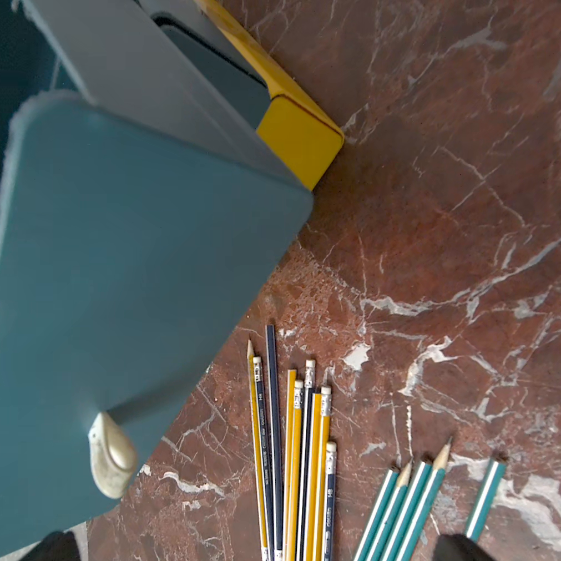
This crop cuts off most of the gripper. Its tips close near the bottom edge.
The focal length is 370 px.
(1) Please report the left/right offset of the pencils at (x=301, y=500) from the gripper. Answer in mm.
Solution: Should be 35 millimeters to the right.
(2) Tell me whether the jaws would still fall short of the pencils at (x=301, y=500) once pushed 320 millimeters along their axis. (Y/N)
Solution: N
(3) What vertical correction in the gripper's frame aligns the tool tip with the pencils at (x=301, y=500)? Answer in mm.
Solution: Move the gripper 145 millimeters down.
